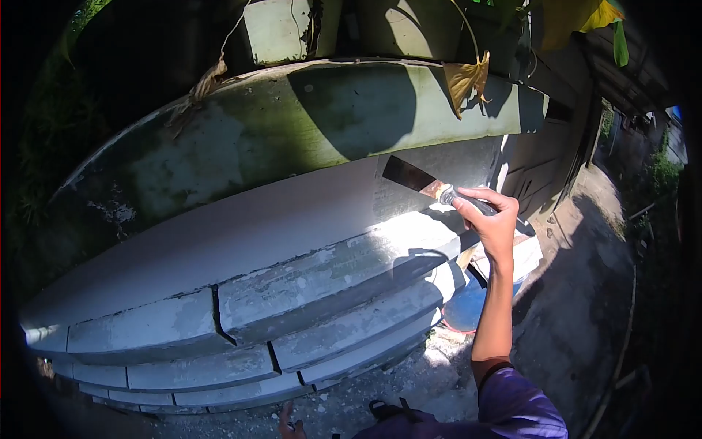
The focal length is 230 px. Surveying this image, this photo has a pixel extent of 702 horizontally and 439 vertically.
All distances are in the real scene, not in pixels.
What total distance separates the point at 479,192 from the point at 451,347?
60.34 inches

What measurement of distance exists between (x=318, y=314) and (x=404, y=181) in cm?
24.0

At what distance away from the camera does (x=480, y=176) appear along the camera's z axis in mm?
450

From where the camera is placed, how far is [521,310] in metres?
1.453

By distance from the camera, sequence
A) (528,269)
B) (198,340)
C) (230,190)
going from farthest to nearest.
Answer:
(528,269), (198,340), (230,190)

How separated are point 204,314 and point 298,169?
28.5 cm

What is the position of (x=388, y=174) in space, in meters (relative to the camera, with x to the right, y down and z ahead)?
(0.054, -0.067, 0.317)

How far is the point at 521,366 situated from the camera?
1091mm

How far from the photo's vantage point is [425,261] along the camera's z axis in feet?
1.223

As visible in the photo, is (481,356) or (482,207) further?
(481,356)

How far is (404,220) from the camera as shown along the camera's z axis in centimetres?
41.2

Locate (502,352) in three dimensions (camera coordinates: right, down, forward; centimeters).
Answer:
(28.8, 25.0, 29.9)

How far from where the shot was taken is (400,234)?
0.385 meters

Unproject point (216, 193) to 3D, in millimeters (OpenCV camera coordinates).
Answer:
(-95, -19, 137)

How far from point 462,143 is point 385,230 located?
21.4 cm

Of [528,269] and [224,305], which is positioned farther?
[528,269]

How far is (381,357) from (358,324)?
545mm

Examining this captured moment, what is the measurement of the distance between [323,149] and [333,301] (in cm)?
23.6

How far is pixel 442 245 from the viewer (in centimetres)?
36.6

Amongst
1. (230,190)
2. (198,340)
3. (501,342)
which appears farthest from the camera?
(501,342)

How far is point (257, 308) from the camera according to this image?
285 mm

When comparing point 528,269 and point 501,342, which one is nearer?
point 501,342

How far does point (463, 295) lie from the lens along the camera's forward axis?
3.651 ft
